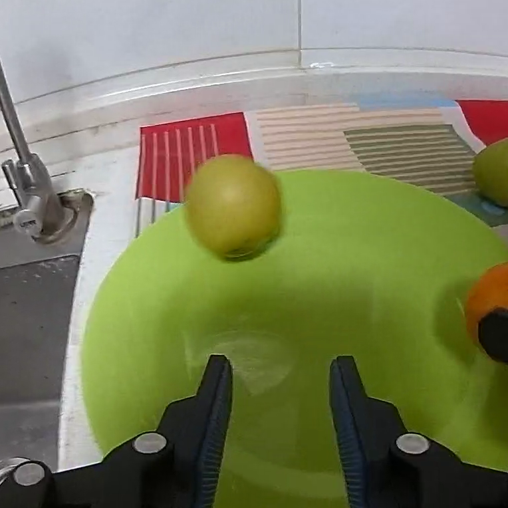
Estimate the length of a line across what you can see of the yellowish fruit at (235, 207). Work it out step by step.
Actual span ≈ 4.7 cm
Edges: (185, 207), (280, 207)
Apparent span = 280 - 185 = 95 px
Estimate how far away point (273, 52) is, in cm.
32.2
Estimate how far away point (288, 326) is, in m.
0.19
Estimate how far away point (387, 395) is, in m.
0.16
